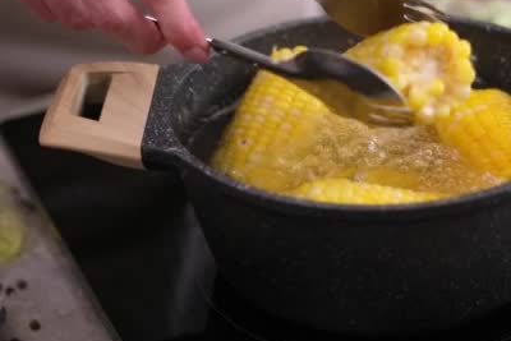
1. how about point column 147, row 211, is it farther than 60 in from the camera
No
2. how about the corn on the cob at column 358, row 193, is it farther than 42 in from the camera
No
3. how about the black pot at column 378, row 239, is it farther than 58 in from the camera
No
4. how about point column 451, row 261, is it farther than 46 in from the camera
No
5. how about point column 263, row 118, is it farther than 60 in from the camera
No
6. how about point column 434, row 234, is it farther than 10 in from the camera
Yes
